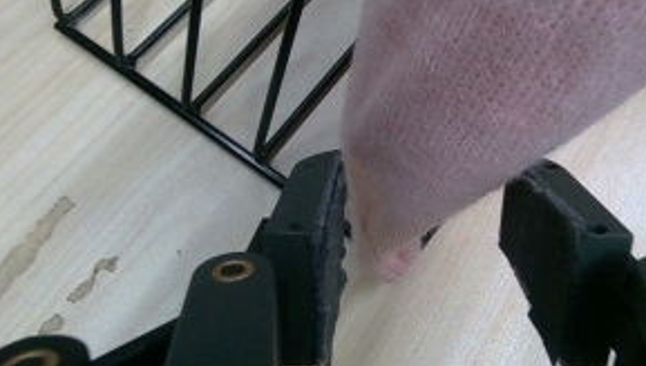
Is it more than 30 cm from the camera to the point at (622, 108)?
no
Is it more than 40 cm from the camera to the point at (168, 18)?
no
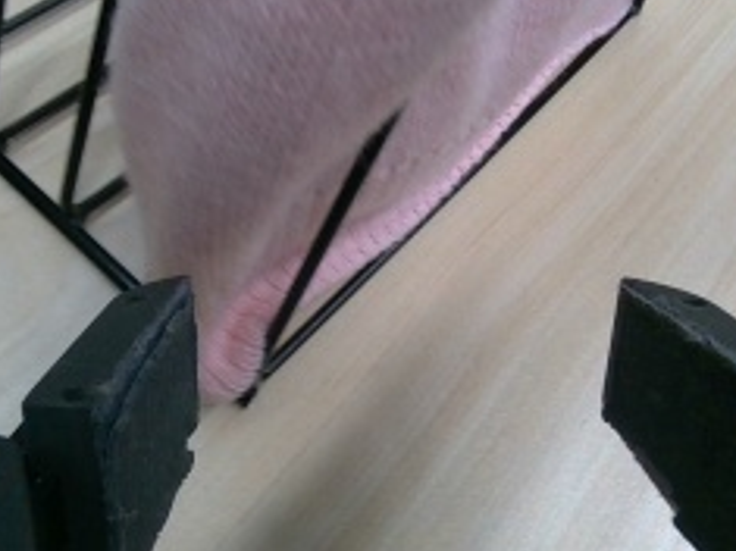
Is it more than 10 cm from the camera to the point at (599, 540)?
yes
Is it more than 30 cm from the camera to the point at (252, 308)?
no
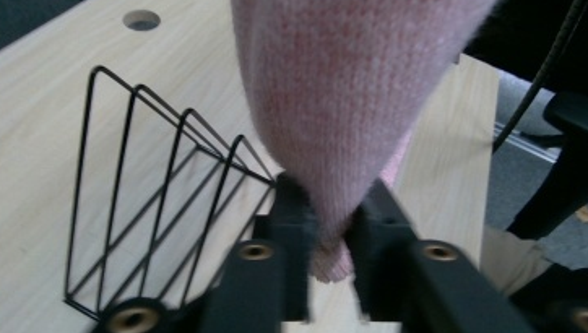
Is it more than 70 cm from the camera to the point at (468, 156)?
no
Is it more than 100 cm from the camera to the point at (476, 124)?
no
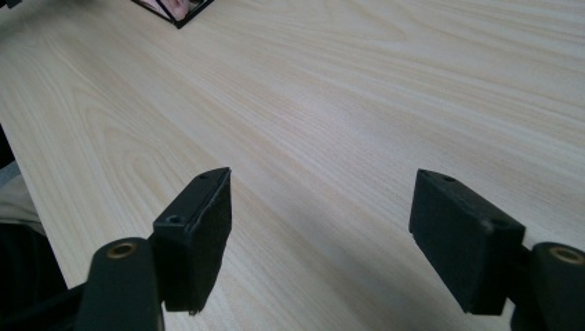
Is it more than 20 cm from the camera to the point at (273, 272)?
no
Is it more than 40 cm from the camera to the point at (387, 99)?
no
